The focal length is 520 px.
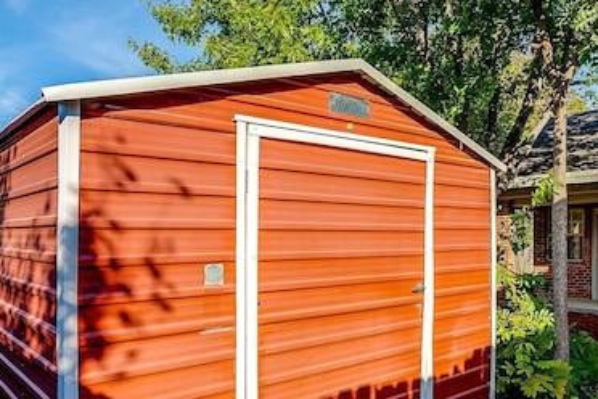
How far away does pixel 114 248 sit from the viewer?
265 centimetres

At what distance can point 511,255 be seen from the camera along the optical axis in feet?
22.1

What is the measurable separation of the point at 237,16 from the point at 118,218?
22.3 ft

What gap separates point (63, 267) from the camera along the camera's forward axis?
2.51 m

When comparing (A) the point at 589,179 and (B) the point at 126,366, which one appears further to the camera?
(A) the point at 589,179

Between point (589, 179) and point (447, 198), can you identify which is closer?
point (447, 198)

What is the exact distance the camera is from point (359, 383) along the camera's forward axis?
3613 mm

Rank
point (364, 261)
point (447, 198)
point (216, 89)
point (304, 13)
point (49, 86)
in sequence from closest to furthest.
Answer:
1. point (49, 86)
2. point (216, 89)
3. point (364, 261)
4. point (447, 198)
5. point (304, 13)

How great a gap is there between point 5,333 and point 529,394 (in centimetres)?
443

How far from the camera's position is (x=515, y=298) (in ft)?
17.8

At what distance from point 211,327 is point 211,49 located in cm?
741

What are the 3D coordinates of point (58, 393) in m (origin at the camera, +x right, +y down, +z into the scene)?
(-1.14, 0.93, 2.46)

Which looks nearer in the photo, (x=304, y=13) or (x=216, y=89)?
(x=216, y=89)

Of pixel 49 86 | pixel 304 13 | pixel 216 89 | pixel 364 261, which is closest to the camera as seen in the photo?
pixel 49 86

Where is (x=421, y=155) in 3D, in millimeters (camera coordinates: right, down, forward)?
(1017, -356, 4243)

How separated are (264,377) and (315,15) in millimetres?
6997

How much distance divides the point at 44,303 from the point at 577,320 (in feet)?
30.4

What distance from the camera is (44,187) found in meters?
2.81

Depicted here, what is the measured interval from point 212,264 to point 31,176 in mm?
1132

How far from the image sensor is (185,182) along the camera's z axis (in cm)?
292

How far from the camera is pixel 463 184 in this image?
15.3 feet

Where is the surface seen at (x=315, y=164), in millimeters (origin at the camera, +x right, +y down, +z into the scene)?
(121, -225, 3526)

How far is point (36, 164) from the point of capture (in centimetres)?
298
